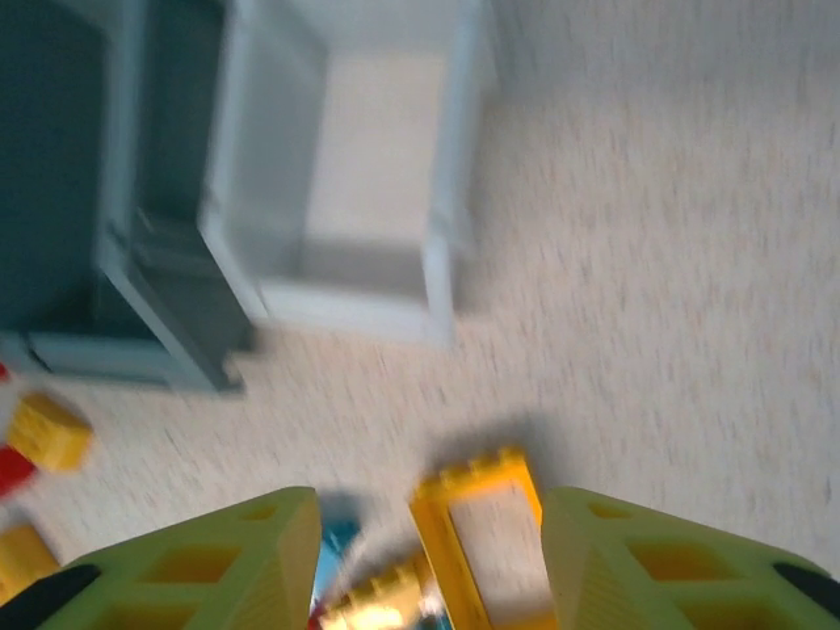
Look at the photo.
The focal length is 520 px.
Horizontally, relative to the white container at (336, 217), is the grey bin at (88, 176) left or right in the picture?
left

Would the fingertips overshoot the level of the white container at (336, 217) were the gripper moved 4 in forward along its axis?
nope

